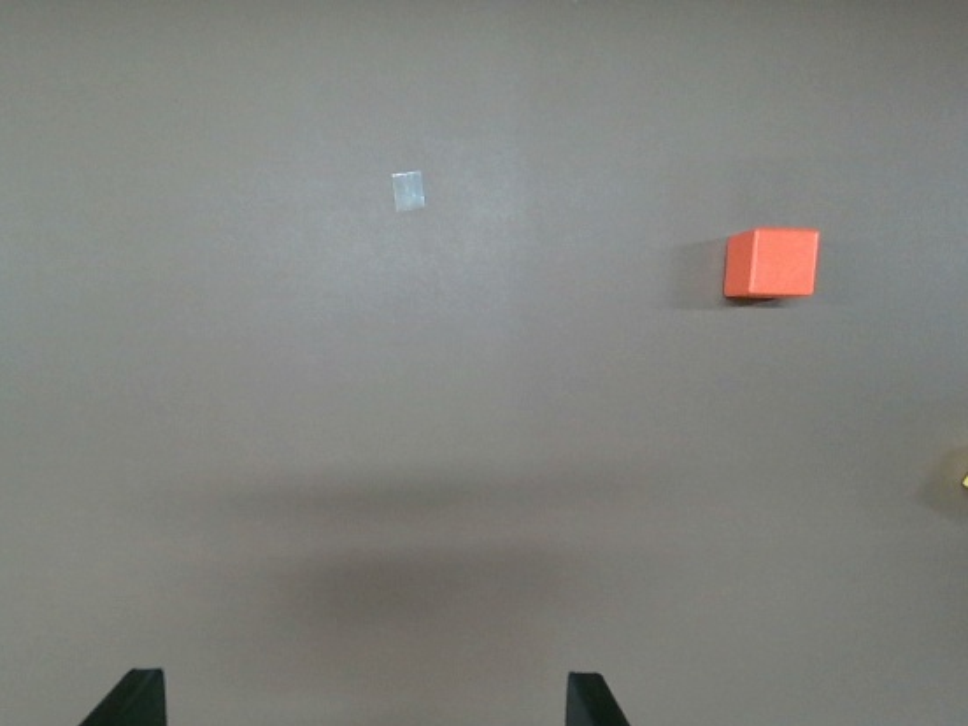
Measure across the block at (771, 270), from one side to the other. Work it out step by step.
Physical size ≈ 5.2 cm
Edge pixels: (771, 228), (771, 297)
Size in pixels = 297 − 228 = 69 px
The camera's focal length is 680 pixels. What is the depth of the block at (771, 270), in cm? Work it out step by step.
Depth = focal length × physical size / size in pixels = 680 × 5.2 / 69 = 51.2 cm
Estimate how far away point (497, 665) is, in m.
0.612
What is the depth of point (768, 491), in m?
0.585
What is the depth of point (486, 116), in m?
0.546
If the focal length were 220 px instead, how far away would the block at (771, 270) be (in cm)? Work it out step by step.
Depth = focal length × physical size / size in pixels = 220 × 5.2 / 69 = 16.6 cm
